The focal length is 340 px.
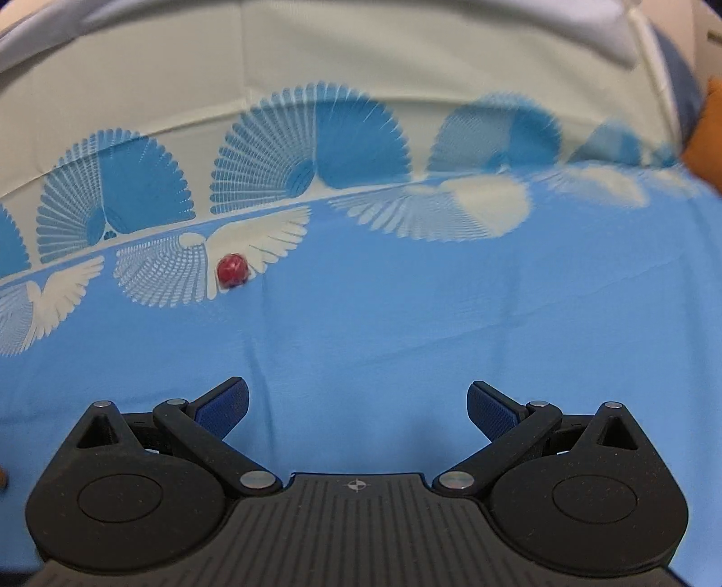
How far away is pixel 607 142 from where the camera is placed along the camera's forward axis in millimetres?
472

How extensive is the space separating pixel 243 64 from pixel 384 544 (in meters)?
0.46

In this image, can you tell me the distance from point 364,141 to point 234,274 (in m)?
0.25

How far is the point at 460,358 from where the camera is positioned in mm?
226

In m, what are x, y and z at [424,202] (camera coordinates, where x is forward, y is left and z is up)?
(0.400, -0.081, 0.125)

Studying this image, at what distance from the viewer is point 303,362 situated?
0.24 metres

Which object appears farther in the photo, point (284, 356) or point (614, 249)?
point (614, 249)

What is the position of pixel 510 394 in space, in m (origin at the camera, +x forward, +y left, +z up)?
(0.199, -0.099, -0.060)

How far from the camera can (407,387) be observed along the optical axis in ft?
0.70

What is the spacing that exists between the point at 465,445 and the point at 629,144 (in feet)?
2.38

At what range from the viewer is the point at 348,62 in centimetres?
35.4

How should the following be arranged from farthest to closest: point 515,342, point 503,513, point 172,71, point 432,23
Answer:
point 432,23, point 172,71, point 515,342, point 503,513

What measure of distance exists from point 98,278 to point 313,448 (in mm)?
374

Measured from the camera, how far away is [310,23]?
0.32 meters

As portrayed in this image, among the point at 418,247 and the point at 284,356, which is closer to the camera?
the point at 284,356

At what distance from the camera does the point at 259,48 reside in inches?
12.57

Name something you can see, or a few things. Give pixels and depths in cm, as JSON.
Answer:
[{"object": "small red fruit", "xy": [232, 269], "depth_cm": 29.9}]

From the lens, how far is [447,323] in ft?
0.83
